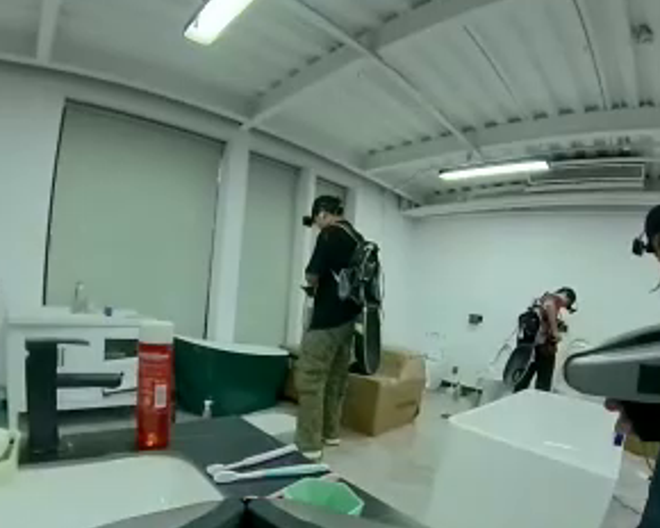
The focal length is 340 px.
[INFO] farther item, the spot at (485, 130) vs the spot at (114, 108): the spot at (485, 130)
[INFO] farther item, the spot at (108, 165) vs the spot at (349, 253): the spot at (108, 165)
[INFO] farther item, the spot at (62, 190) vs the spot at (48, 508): the spot at (62, 190)
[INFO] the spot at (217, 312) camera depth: 3.17 m
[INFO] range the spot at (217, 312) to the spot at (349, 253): 1.70 m
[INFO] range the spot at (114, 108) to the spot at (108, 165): 0.51 m
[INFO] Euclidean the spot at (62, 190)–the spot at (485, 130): 3.95 m
